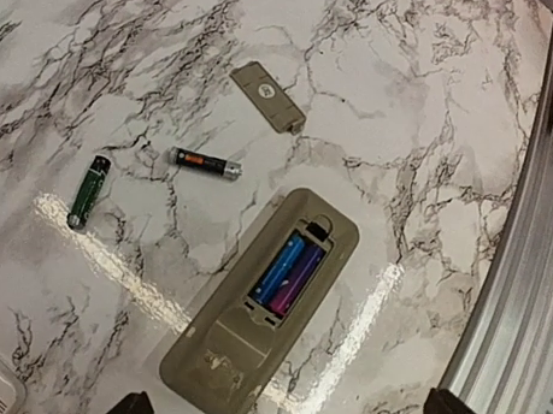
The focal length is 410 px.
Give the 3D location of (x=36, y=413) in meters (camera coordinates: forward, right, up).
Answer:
(0.166, -0.123, -0.106)

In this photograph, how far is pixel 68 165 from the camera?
0.708 feet

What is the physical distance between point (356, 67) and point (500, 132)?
0.481 feet

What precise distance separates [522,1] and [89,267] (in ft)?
1.959

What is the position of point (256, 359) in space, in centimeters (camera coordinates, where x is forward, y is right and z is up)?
(18.7, -1.0, -7.3)

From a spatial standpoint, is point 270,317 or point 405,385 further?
point 405,385

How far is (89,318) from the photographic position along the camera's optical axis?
192 mm

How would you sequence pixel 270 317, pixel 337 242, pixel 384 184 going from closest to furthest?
pixel 270 317 → pixel 337 242 → pixel 384 184

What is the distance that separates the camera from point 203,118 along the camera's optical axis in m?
0.249

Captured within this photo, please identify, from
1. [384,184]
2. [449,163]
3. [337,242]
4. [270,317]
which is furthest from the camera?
[449,163]

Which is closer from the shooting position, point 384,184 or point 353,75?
point 384,184

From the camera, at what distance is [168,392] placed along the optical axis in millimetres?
189

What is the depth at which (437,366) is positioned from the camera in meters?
0.231

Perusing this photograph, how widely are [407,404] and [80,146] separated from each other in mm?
250

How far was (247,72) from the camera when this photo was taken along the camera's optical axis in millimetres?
267

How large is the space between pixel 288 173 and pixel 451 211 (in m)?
0.123

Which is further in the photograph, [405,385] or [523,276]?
[523,276]

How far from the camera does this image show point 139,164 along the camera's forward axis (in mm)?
228

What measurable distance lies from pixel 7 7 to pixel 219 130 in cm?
20.1

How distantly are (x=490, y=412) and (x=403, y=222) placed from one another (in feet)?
0.488

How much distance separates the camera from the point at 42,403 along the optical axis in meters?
0.169

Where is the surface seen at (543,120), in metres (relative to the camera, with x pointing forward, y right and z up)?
(0.353, 0.276, 0.089)

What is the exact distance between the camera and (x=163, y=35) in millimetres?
264
